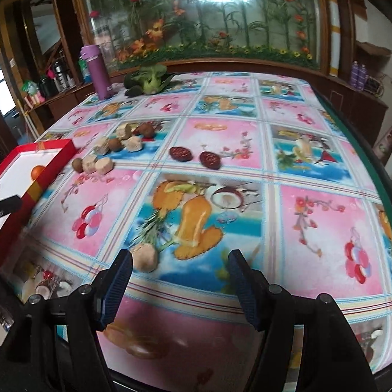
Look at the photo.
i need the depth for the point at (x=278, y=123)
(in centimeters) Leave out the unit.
29.3
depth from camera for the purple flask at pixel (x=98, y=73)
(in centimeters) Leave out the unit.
46.2
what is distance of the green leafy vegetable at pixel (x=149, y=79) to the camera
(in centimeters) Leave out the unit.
42.4
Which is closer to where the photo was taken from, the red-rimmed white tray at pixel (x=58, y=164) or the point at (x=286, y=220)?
point at (x=286, y=220)
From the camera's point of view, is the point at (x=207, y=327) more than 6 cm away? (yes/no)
yes
